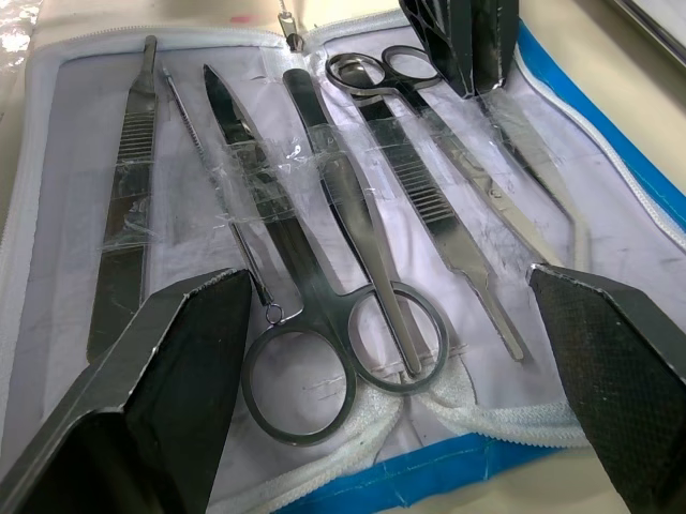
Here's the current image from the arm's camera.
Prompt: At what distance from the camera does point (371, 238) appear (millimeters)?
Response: Close to 111mm.

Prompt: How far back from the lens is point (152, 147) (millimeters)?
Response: 127mm.

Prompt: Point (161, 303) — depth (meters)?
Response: Approximately 0.073m.

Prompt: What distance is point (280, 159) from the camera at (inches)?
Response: Close to 4.9in.

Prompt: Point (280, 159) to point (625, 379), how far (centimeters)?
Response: It comes to 9.9cm.

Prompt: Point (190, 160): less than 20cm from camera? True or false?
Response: True.

